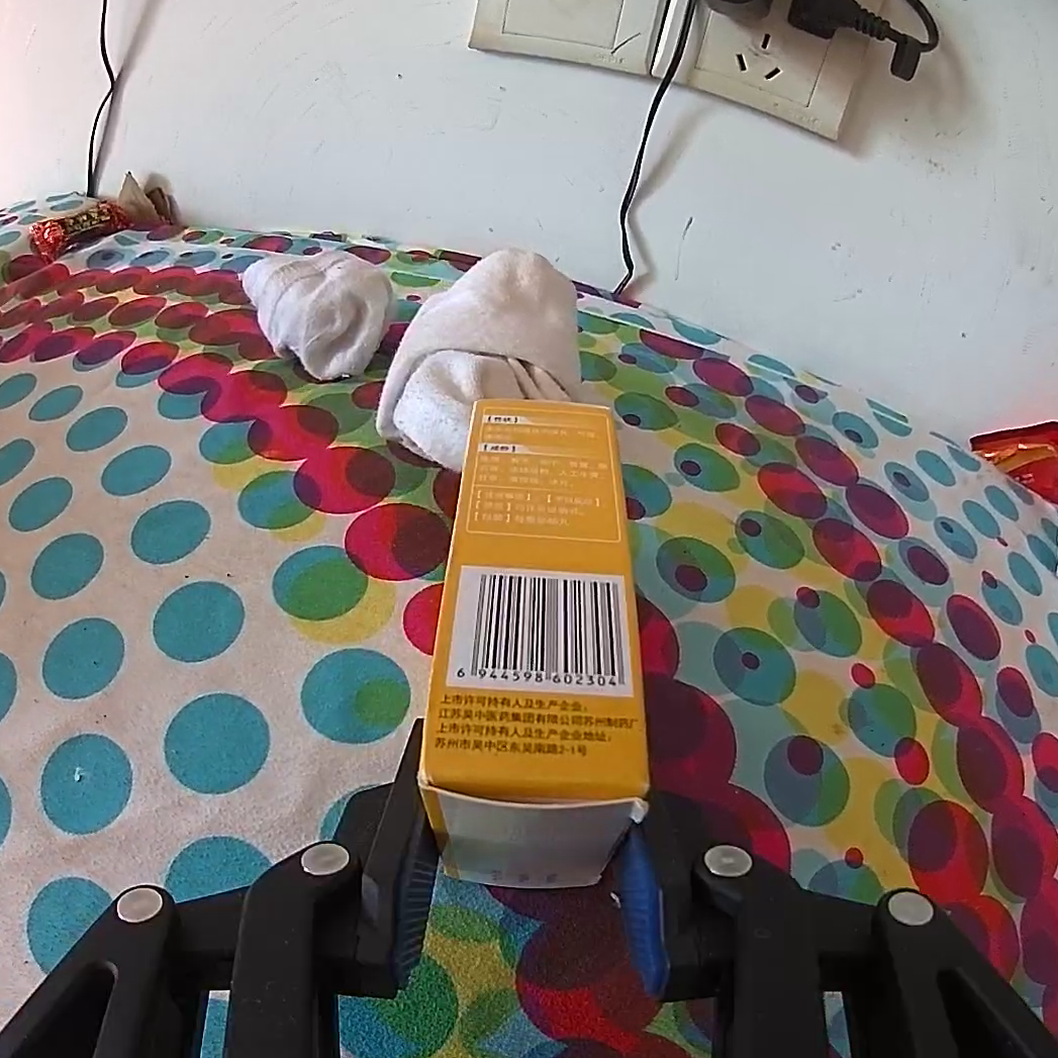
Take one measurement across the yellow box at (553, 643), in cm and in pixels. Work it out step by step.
Physical size ≈ 2.8 cm
Opposite edges: (436, 641), (637, 646)
Apparent size = sqrt((637 - 436)^2 + (646 - 641)^2) = 201 px
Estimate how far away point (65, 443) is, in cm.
17.0
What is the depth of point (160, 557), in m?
0.149
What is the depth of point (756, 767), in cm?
13.6
